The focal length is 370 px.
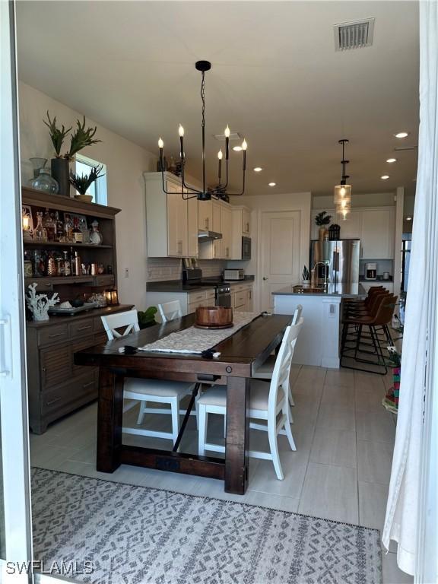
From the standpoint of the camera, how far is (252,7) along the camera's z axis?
205 centimetres

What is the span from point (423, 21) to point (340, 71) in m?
1.82

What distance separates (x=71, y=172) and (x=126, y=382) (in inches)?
83.0

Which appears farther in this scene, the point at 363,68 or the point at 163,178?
the point at 163,178

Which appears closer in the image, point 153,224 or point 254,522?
point 254,522

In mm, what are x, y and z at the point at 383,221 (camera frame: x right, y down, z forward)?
(3375, -1442, 7504)

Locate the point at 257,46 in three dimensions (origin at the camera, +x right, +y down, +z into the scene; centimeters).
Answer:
(25, -163, 243)

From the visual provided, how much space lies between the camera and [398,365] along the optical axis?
8.50 feet

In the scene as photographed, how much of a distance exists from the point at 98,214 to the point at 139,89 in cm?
115

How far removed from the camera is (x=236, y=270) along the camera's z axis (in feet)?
24.7

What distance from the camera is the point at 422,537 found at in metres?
1.15

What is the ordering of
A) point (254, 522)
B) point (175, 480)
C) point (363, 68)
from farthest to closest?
point (363, 68), point (175, 480), point (254, 522)

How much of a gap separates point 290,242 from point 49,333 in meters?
5.82

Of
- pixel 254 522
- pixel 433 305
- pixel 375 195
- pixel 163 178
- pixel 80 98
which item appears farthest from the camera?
pixel 375 195

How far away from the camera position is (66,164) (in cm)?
309

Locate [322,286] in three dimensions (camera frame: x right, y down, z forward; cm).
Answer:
(167, -9, 593)

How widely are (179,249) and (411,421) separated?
401cm

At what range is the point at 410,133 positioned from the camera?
4059mm

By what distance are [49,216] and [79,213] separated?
0.25m

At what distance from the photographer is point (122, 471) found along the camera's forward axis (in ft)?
7.28

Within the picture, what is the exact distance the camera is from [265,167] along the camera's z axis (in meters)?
5.48

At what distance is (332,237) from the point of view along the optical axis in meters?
7.84

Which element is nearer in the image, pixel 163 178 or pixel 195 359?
pixel 195 359
